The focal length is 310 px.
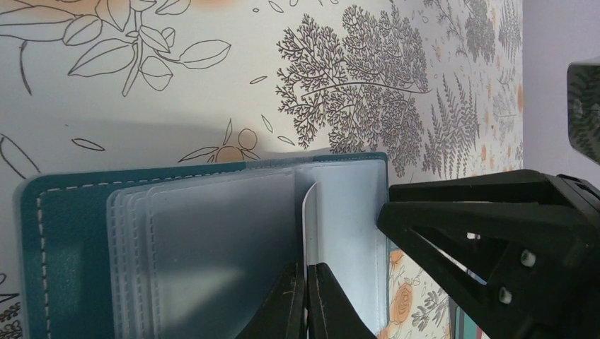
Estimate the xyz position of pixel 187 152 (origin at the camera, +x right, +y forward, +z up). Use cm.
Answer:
(-3.6, 9.7, 0.5)

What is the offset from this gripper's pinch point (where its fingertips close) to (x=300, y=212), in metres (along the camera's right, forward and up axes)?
(-0.002, 0.030, 0.017)

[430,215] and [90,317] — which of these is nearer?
[90,317]

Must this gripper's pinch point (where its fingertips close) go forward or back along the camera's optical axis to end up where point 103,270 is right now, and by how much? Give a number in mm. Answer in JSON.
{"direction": "back", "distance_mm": 17}

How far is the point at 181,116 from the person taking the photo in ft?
0.314

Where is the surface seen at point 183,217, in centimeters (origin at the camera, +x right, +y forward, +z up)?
(-3.5, 9.1, -1.5)

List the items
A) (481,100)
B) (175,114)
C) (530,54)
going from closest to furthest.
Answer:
(175,114) → (481,100) → (530,54)

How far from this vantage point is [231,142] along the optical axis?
0.109 meters

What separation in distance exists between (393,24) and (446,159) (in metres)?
0.126

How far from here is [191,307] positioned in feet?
0.307

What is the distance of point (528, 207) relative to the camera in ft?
0.426

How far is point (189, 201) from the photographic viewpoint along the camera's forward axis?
93 mm

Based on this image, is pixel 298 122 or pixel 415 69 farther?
pixel 415 69

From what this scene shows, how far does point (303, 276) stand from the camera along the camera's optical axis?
0.276ft

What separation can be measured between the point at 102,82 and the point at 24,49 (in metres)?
0.016

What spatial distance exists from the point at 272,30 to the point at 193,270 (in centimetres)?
9.4

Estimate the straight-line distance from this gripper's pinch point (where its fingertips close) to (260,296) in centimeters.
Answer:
2.7

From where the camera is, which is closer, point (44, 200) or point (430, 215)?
point (44, 200)

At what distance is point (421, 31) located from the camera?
223mm

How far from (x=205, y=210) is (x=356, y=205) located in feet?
0.263

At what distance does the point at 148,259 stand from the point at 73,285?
0.017 meters

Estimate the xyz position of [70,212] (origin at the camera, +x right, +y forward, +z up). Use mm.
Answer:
(-56, 73, -11)

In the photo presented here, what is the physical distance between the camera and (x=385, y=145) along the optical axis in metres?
0.187

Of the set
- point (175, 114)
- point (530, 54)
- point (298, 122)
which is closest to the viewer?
point (175, 114)

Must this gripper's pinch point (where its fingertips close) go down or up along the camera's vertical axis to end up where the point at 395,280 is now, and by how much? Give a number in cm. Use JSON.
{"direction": "down", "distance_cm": 3.8}

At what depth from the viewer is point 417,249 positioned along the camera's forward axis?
15.5cm

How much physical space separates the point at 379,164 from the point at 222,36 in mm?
101
